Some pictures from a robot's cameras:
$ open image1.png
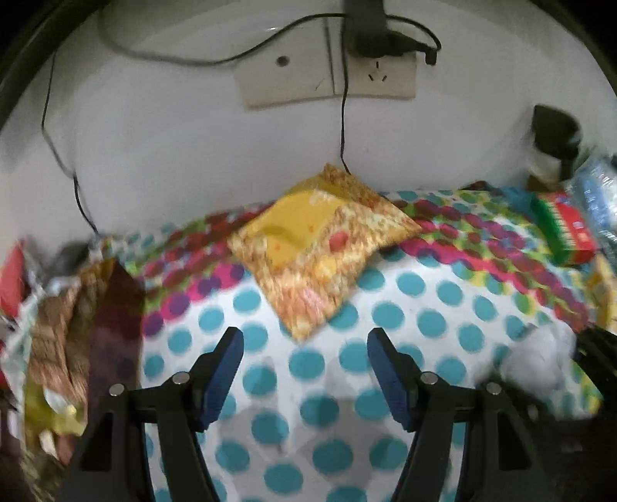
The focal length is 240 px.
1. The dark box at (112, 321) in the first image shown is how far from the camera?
Roughly 14.3 cm
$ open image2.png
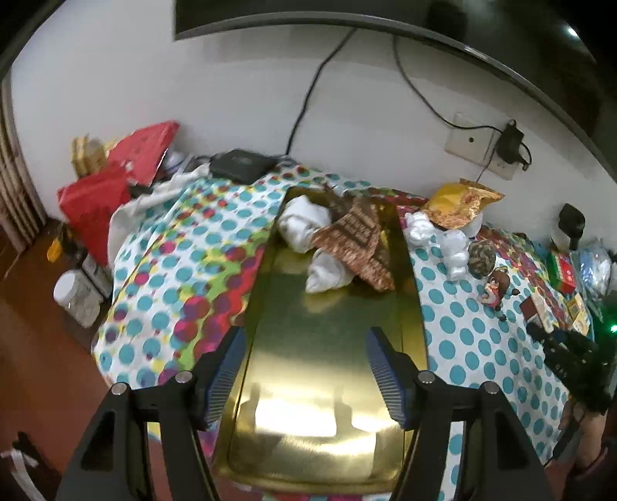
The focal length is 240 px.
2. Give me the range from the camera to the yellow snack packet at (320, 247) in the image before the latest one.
Roughly 18.5 cm
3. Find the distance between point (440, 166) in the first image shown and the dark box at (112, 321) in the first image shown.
Roughly 38.1 cm
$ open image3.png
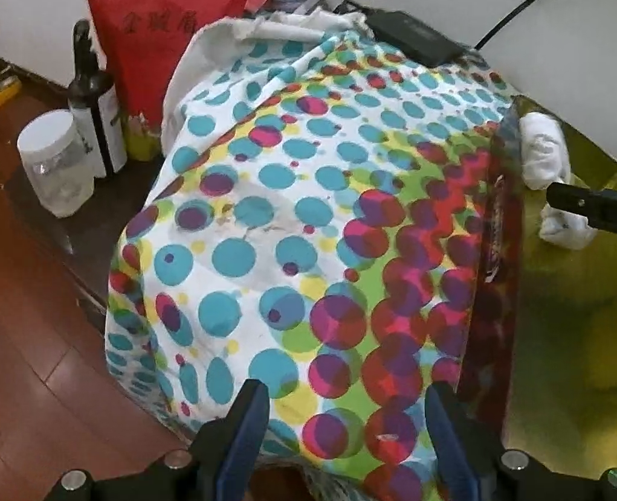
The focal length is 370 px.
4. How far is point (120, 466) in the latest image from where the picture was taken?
Roughly 62.1 cm
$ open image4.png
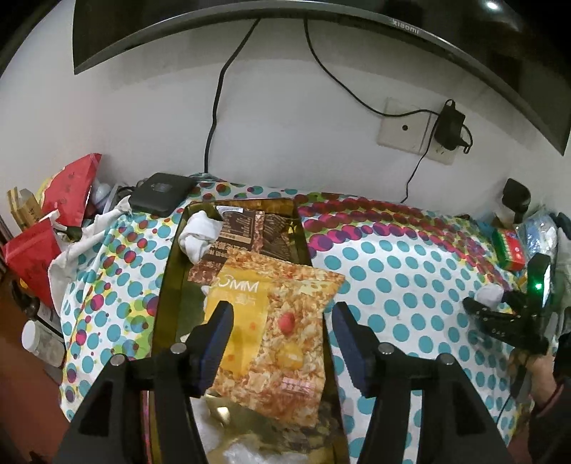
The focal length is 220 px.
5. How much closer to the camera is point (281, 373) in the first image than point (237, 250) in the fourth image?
6.3 cm
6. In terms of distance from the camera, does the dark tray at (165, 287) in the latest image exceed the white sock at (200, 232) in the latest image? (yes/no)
No
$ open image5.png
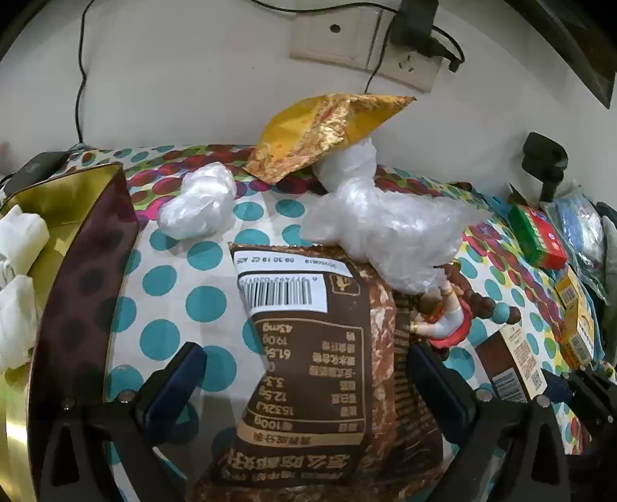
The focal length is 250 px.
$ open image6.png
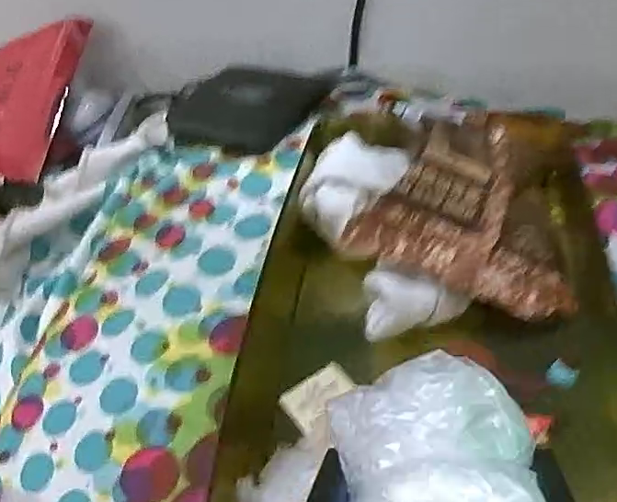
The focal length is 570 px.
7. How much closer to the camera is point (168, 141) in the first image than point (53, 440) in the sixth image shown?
7.5 cm
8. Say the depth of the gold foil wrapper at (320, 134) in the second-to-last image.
Roughly 15.2 cm
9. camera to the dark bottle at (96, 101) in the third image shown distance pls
Roughly 32.2 cm
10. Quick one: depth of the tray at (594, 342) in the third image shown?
Roughly 20.8 cm
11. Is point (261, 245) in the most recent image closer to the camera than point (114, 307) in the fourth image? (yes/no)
No
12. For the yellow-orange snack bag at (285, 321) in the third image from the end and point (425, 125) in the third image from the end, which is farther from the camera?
Point (425, 125) in the third image from the end
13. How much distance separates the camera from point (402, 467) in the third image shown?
Roughly 15.3 cm
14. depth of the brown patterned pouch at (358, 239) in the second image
Roughly 24.0 cm
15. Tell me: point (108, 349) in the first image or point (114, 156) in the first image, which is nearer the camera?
Point (108, 349) in the first image
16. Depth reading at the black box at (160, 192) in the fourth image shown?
Roughly 35.2 cm
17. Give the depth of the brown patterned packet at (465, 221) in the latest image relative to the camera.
Roughly 25.4 cm
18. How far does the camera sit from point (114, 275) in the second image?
Roughly 28.4 cm
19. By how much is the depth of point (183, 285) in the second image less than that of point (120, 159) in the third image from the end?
11.2 cm
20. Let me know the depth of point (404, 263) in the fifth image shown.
Roughly 8.3 cm
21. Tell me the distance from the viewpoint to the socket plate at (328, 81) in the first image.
Roughly 17.0 cm
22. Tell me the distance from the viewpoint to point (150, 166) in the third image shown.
Roughly 43.1 cm
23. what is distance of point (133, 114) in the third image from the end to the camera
Roughly 30.2 cm
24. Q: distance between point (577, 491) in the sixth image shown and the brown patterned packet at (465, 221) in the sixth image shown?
Roughly 13.2 cm
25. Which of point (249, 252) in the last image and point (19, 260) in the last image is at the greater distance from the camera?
Point (19, 260) in the last image
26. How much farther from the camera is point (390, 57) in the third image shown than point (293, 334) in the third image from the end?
22.6 cm
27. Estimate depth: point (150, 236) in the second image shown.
Roughly 32.9 cm
